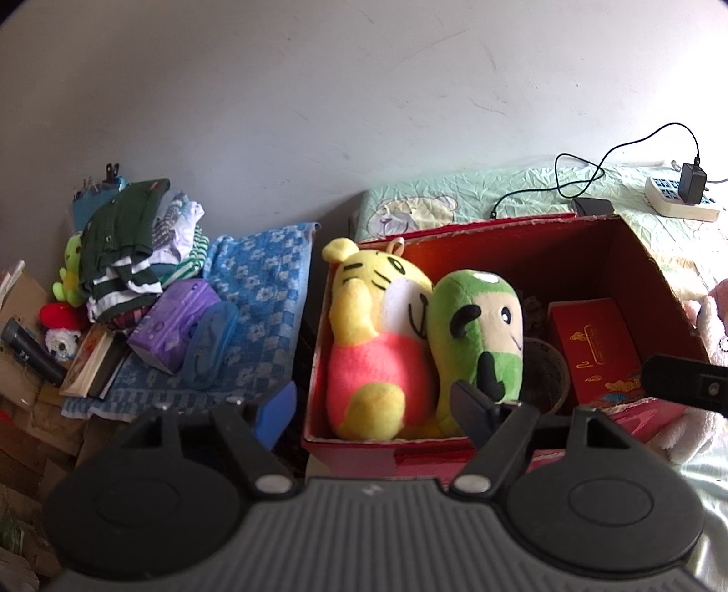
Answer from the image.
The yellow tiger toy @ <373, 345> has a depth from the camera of 0.235 m.
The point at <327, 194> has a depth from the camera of 0.683 m.
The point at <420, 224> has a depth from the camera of 0.530 m.
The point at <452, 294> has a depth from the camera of 0.240 m.
